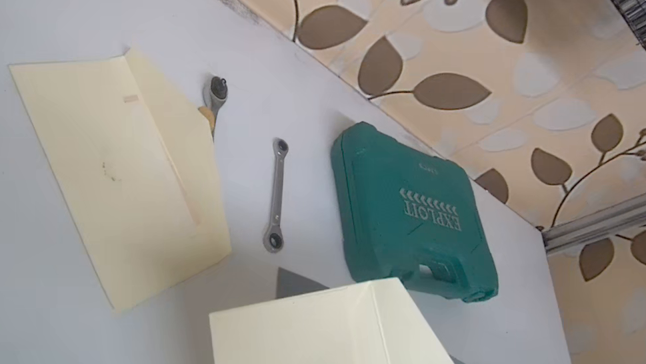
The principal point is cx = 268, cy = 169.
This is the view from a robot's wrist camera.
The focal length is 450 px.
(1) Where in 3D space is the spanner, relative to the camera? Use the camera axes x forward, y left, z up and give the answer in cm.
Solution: (47.7, -0.4, -6.6)
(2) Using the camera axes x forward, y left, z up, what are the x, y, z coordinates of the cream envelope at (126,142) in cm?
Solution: (42.3, 13.6, 2.7)
